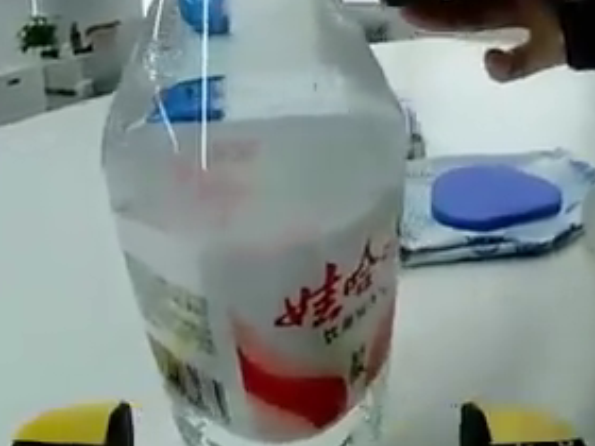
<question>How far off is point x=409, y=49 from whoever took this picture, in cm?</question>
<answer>134.1 cm</answer>
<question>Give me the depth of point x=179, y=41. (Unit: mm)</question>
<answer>75 mm</answer>
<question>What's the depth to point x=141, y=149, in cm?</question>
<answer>7.9 cm</answer>
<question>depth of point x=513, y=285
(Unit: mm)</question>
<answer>228 mm</answer>
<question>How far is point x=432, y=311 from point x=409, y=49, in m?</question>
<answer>1.306 m</answer>
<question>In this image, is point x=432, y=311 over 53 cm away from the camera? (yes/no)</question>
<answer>No</answer>
